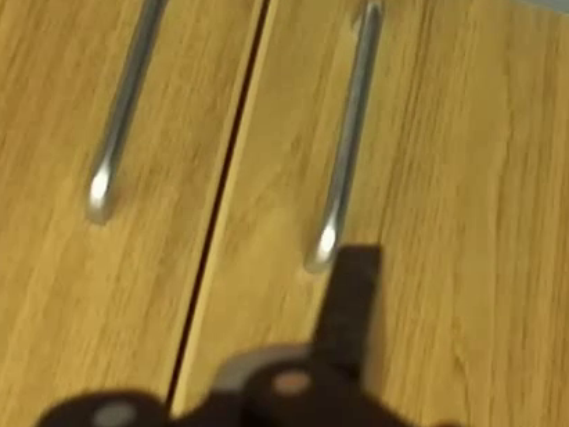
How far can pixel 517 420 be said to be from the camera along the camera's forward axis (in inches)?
14.76

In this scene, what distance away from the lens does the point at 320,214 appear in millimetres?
386

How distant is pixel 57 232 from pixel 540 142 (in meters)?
0.190

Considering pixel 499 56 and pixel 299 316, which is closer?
pixel 299 316

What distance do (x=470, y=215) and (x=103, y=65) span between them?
15.0cm

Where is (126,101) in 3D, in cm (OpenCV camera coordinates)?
(-5.4, -4.0, 37.2)

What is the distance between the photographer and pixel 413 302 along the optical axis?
0.382 meters

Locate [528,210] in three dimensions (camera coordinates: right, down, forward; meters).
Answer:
(0.098, -0.001, 0.400)

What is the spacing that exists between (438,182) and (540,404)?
0.308 feet

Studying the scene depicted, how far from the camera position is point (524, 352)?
383 mm

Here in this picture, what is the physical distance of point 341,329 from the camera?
13.1 centimetres

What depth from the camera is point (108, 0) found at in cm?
39.7

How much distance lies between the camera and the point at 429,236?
1.282 feet

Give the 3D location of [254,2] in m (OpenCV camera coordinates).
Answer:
(-0.011, -0.084, 0.407)

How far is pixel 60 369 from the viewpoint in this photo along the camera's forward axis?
0.359 meters

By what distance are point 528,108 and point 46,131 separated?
188mm

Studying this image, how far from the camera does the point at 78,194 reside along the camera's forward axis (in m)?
0.375

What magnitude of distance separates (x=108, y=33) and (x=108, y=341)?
11.5 cm

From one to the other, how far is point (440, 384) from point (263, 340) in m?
0.067
